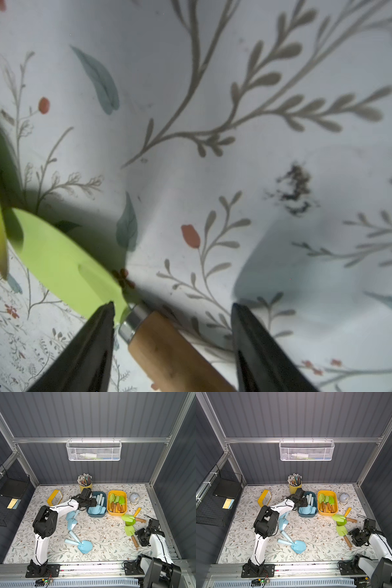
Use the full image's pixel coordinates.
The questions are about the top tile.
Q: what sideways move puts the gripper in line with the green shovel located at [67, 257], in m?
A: Left 0.060 metres.
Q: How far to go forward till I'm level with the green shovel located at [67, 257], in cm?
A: 3.0 centimetres.
